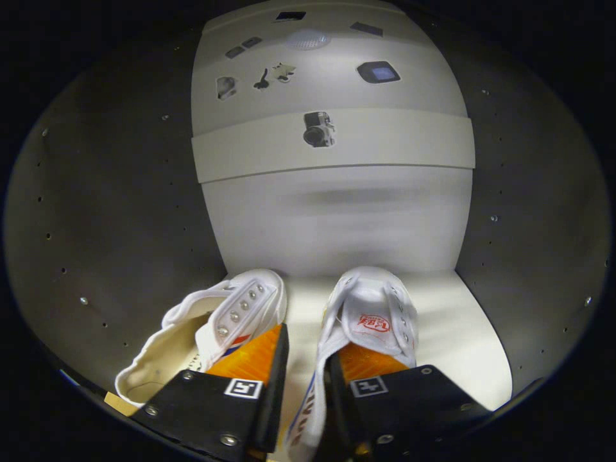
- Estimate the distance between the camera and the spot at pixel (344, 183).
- That's 213 millimeters.
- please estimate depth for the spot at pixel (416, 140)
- 178 millimeters or so.
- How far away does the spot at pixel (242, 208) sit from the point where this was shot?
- The camera is 245 millimeters from the spot at pixel (242, 208).
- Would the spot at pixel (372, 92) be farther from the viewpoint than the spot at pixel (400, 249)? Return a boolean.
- False
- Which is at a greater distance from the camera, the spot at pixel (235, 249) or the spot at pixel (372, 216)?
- The spot at pixel (235, 249) sits farther back.
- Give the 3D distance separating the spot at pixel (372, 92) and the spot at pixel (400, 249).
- They're about 209 millimeters apart.
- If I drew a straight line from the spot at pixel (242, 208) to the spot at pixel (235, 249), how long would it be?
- About 71 millimeters, straight-line.
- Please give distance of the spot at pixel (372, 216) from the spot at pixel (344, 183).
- Around 52 millimeters.
